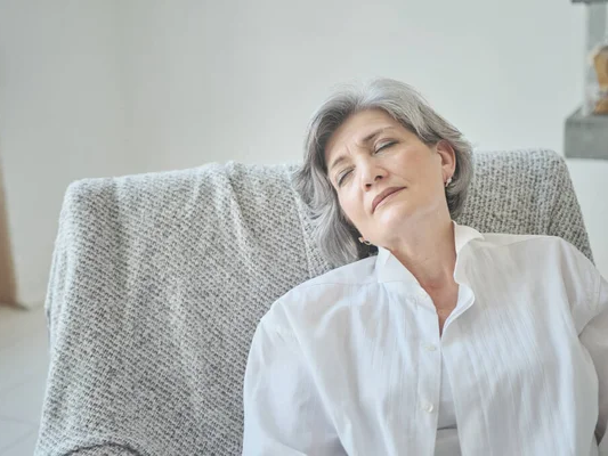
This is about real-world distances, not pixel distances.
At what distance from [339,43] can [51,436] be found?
2.00 metres

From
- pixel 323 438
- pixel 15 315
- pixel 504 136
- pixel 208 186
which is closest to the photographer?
pixel 323 438

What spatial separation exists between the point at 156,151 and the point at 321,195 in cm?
216

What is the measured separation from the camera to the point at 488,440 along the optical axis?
1.22 metres

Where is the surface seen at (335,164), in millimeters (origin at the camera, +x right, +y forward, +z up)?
(61, 1414, 122)

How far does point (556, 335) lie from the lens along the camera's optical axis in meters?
1.28

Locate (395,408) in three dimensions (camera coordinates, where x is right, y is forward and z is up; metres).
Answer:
(0.15, 1.24, -0.31)

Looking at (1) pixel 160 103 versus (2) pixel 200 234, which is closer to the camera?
(2) pixel 200 234

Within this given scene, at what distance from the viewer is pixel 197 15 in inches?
125

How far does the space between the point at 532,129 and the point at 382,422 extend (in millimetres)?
1665

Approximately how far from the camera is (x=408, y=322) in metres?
1.32

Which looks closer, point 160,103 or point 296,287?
point 296,287

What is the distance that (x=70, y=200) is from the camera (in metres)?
1.48

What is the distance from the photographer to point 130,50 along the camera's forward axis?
3.38 meters

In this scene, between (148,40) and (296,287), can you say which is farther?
(148,40)

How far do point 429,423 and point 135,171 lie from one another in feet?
8.65

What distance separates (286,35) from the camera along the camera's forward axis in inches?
117

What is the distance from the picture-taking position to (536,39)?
98.6 inches

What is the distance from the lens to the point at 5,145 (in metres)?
3.04

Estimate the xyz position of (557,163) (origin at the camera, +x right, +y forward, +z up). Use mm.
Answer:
(549, 1587, 140)

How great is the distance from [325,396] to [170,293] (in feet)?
1.26

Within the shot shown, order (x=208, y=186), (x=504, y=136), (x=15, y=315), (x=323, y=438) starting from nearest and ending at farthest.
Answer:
(x=323, y=438), (x=208, y=186), (x=504, y=136), (x=15, y=315)

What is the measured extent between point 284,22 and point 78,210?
1.74 metres
